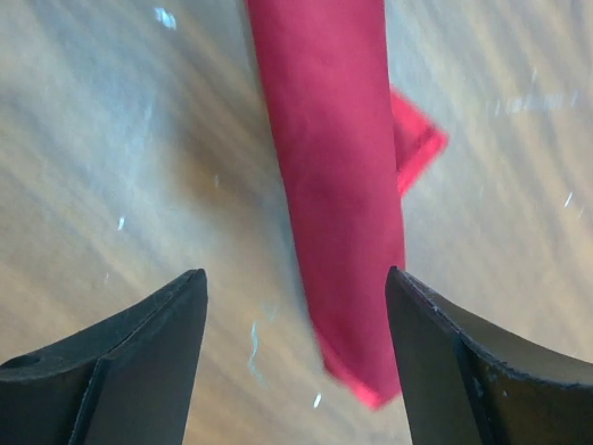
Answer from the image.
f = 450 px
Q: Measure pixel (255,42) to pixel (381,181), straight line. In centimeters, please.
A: 7.6
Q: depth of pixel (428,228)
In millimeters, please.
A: 223
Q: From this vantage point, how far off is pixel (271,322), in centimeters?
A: 23.5
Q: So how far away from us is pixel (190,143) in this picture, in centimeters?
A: 19.1
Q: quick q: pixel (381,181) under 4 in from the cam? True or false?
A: false
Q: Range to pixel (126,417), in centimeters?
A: 8.3
